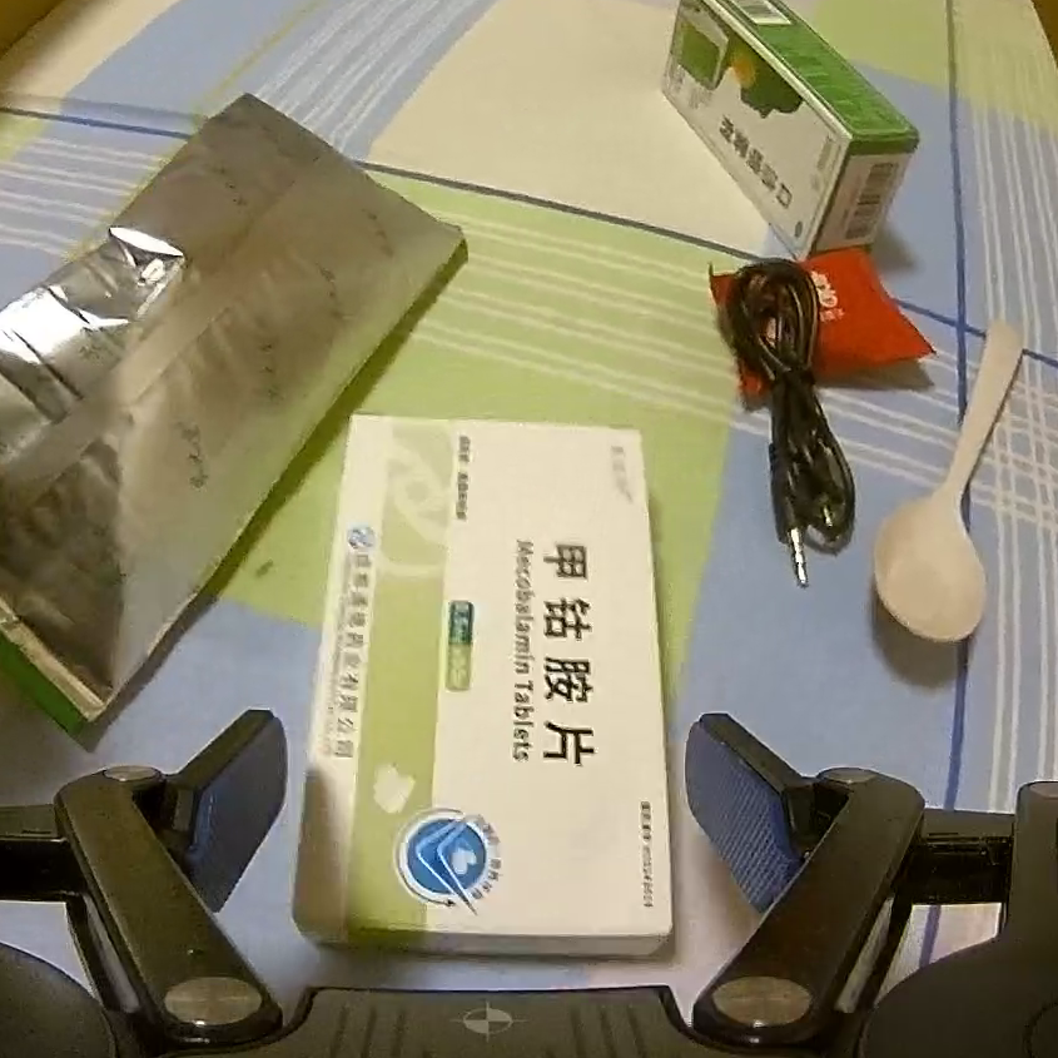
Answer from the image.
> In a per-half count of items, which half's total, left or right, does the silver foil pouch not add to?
right
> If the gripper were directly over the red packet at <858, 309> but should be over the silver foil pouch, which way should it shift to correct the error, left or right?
left
